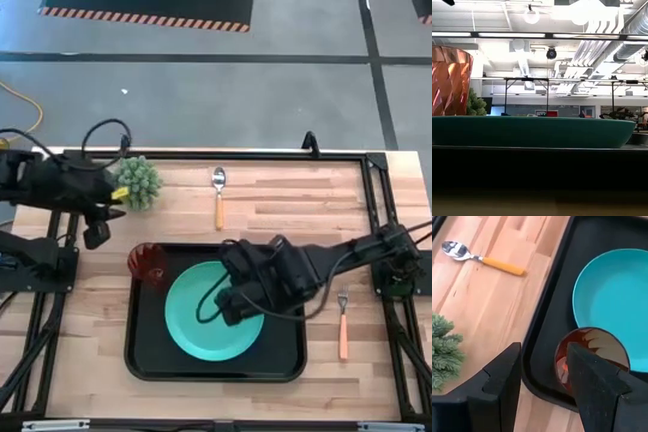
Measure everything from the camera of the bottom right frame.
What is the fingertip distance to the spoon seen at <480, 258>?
41.3 centimeters

